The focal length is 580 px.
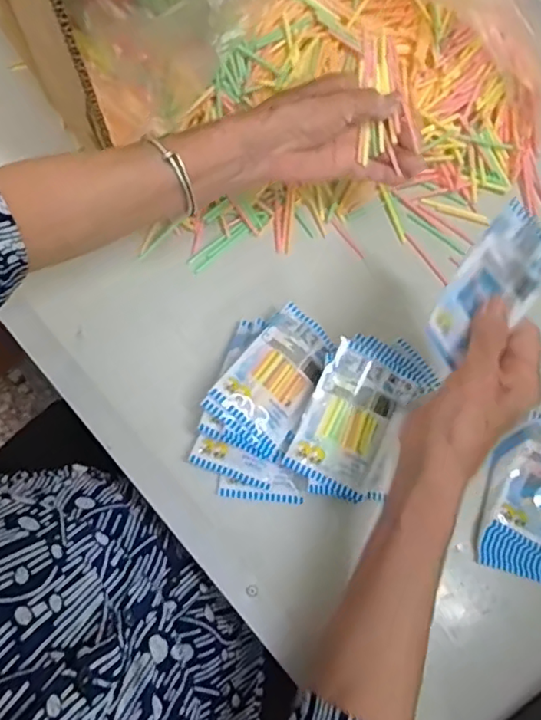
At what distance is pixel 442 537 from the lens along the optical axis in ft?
1.09

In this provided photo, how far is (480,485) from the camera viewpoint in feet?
1.50

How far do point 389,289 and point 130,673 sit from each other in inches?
13.92

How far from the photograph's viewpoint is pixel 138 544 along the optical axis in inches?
18.08

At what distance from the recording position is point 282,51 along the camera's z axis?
1.662 feet

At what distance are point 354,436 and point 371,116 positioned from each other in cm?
23.4

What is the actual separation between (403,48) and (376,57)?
0.473ft

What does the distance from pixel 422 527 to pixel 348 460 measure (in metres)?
0.10

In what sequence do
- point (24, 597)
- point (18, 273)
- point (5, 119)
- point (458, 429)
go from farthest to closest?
point (5, 119), point (18, 273), point (458, 429), point (24, 597)

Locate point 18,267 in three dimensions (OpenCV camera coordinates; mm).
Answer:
(-165, -61, 379)

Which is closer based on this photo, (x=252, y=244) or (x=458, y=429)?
(x=458, y=429)

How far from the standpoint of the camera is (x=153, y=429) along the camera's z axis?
18.29 inches

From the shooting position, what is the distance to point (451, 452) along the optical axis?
0.34 metres

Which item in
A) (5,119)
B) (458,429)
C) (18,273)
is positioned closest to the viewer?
(458,429)

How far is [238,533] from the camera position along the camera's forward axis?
44.4cm

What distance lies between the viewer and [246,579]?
431 mm

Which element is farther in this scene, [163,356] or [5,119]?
[5,119]

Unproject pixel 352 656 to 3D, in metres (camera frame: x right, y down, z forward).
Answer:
(0.047, 0.168, 0.334)

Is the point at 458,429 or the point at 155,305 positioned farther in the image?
the point at 155,305

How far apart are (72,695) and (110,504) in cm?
22.0

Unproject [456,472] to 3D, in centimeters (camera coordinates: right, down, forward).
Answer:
(10.7, 6.5, 33.9)

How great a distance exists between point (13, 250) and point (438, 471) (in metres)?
0.29

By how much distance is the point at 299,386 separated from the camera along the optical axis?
0.45m
